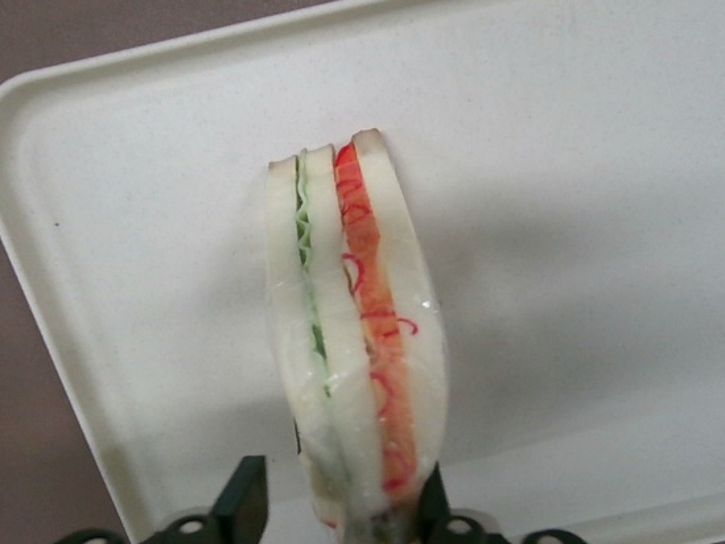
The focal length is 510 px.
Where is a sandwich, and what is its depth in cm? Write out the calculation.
Location: (357, 343)
Endpoints: (282, 374), (444, 336)
Size in pixels = sqrt((444 - 282)^2 + (374 - 336)^2) = 166 px
Physical size: about 4.4 cm
Distance = focal length * physical size / size in pixels = 510 * 4.4 / 166 = 13.5 cm
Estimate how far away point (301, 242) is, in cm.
15.7
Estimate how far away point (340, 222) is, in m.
0.16
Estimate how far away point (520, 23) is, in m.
0.19
